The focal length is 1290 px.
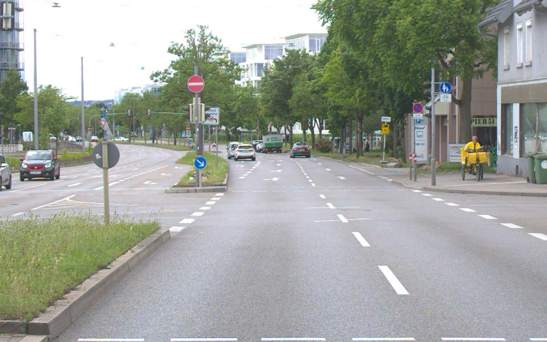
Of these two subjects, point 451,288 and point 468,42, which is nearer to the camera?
point 451,288

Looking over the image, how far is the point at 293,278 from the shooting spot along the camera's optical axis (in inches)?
574

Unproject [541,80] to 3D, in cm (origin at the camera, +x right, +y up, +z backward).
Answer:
(997, 333, -4768)

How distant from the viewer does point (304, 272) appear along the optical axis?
15253 millimetres

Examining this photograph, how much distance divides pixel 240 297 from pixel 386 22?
49380 mm

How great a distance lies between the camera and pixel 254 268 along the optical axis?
15.6 m

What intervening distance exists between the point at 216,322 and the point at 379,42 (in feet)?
169

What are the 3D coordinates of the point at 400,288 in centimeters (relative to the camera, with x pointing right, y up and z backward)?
(135, -124, -1370)

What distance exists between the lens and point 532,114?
163 feet

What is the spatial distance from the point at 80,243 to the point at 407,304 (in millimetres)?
4122

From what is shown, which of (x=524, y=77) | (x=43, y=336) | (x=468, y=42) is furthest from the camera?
(x=468, y=42)

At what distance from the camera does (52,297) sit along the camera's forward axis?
11.0 metres

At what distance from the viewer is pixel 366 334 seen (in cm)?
1045

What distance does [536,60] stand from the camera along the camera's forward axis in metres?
48.7

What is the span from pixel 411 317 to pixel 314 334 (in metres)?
1.33

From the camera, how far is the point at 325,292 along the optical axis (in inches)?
523

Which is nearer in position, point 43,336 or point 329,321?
point 43,336

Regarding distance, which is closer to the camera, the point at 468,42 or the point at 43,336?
the point at 43,336

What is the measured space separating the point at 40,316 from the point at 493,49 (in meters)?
53.2

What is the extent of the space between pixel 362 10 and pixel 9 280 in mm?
52013

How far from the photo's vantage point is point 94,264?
44.9ft

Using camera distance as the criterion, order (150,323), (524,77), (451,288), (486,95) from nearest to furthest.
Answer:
1. (150,323)
2. (451,288)
3. (524,77)
4. (486,95)

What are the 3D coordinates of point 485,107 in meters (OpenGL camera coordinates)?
(12.27, 3.64, -74.12)
